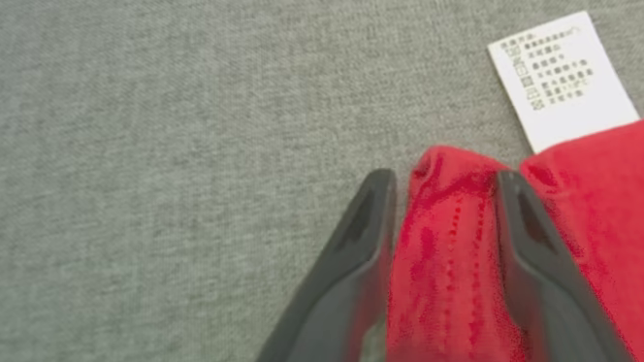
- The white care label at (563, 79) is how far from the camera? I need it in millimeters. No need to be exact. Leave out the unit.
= 102
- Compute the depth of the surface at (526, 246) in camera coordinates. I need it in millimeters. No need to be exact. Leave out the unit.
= 77
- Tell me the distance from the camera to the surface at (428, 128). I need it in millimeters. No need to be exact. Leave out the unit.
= 105
